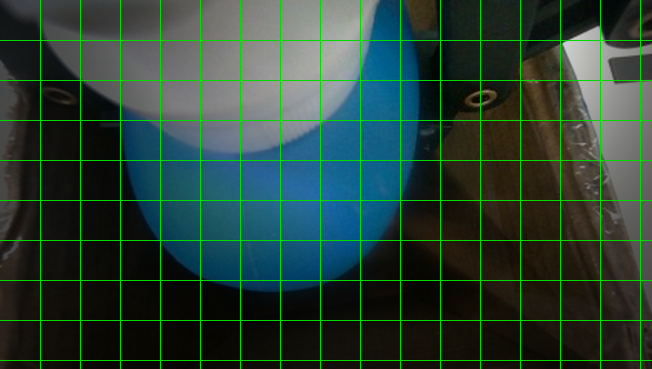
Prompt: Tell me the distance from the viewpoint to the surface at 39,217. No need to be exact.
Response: 63 millimetres

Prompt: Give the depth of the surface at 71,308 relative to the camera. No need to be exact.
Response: 67 millimetres

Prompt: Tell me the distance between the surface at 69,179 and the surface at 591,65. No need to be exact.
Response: 326 millimetres

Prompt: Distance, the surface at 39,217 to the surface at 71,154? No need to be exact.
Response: 15 millimetres

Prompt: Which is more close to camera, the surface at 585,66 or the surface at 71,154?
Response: the surface at 71,154

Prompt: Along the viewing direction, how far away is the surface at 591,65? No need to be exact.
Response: 252 millimetres

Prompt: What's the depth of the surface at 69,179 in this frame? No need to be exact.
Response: 71 millimetres

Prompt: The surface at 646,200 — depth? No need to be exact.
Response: 232 millimetres

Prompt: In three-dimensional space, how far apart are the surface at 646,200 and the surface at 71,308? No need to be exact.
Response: 322 millimetres

